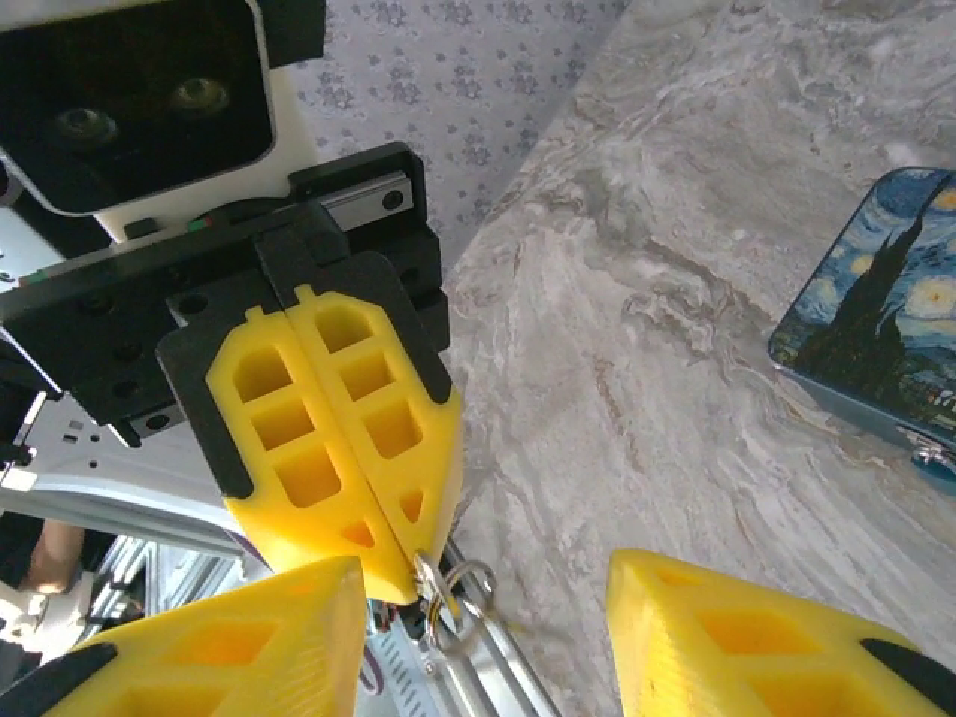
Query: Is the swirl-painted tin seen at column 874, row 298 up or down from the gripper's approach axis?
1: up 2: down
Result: 2
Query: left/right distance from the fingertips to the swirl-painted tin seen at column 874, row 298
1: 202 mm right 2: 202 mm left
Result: 1
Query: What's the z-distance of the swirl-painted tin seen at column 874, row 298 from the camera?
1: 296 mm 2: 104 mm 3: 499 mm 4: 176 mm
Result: 1
